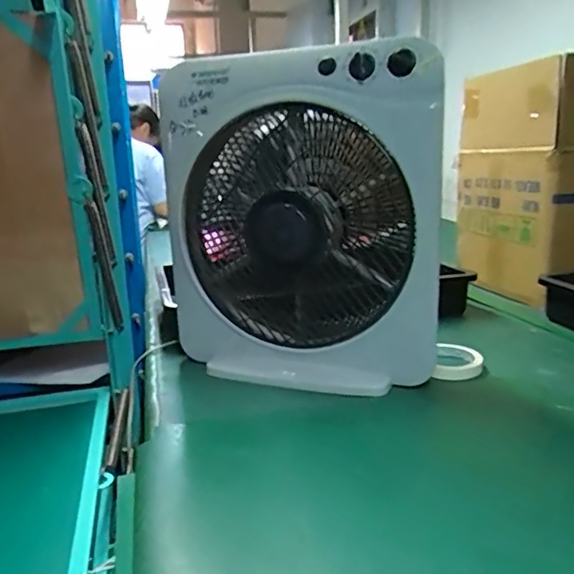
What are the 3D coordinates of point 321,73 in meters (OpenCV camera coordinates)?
(0.040, -0.246, 0.635)

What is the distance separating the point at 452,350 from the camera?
806 millimetres

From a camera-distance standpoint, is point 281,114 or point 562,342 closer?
point 281,114

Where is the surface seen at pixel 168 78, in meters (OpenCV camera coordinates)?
(-0.156, -0.274, 0.724)

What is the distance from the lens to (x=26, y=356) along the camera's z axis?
1053 mm

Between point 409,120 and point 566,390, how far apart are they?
1.267ft

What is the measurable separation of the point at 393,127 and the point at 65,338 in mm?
654

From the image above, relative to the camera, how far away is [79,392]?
98.1 cm

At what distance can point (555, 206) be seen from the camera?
96.6 cm

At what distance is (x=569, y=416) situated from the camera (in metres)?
0.644

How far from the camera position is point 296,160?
0.694m

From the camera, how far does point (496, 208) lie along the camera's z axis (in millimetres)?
1079

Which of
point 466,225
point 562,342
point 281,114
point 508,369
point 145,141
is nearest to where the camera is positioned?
point 281,114

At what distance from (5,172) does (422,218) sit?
615mm

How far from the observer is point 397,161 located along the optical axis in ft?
2.130

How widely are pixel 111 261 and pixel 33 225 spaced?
0.133 m

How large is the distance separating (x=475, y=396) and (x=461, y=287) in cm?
33.3

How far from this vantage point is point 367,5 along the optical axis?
6.826ft

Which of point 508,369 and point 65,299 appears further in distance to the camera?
point 65,299

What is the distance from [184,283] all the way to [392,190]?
319 millimetres

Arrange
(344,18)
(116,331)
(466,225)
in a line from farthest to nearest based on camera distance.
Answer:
1. (344,18)
2. (466,225)
3. (116,331)

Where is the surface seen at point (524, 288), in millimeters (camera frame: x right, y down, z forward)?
(469, 3, 1094)

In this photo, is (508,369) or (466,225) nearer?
(508,369)
